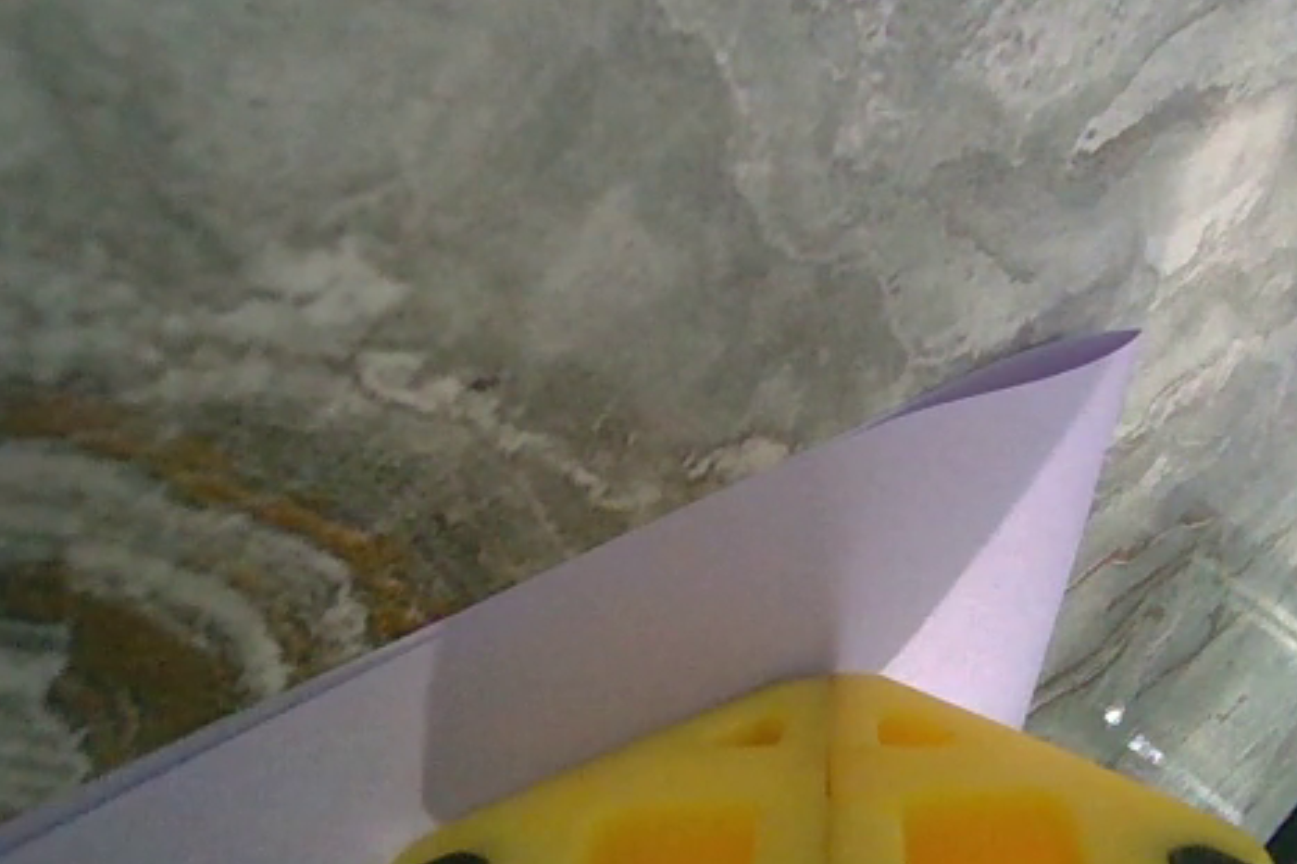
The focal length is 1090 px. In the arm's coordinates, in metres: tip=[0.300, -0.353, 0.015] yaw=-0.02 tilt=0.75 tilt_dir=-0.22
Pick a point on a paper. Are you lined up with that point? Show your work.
Paper: pixel (904, 548)
Where the gripper would land if lowered straight down: (806, 725)
Gap right in the picture: about 0.010 m
Gap up in the picture: about 0.015 m
Picture right, in the arm's axes = (cos(yaw), sin(yaw)) = (cos(-0.02), sin(-0.02)) = (1.000, -0.020)
Picture up, in the arm's axes = (-sin(yaw), cos(yaw)) = (0.020, 1.000)
Move = gap right * picture right + gap up * picture up = 0.010 * (1.000, -0.020) + 0.015 * (0.020, 1.000) = (0.010, 0.015) m
Goal = tip + move = (0.300, -0.353) + (0.010, 0.015) = (0.310, -0.338) m
Distance to move = sqrt(0.010^2 + 0.015^2) = 0.018 m
Lined up (within 0.02 m)? 0.018 < 0.02, so yes
